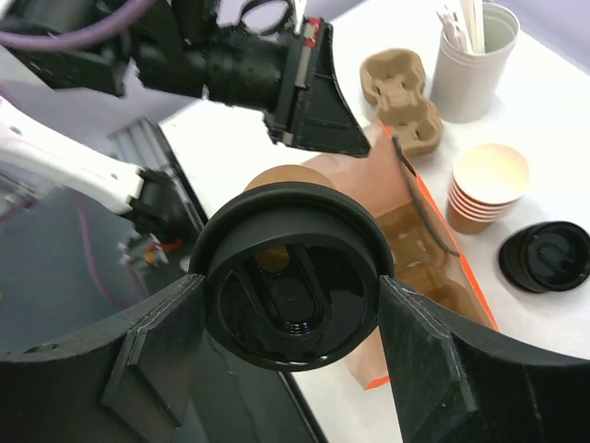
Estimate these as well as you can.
Is point (528, 77) nearer than 140 cm to the camera or not? True or false?
true
Depth to point (535, 193), please. Report lengths in cm.
around 56.3 cm
What's the depth to point (305, 122) (cm)?
around 30.5 cm
Compare the depth of point (475, 430) and point (486, 109). Which is farther?
point (486, 109)
what is distance of point (224, 218) to the camera
Report lengths in cm.
around 14.2 cm
Between point (486, 109) and point (528, 77), what's the distance (cm)?
around 11.4 cm
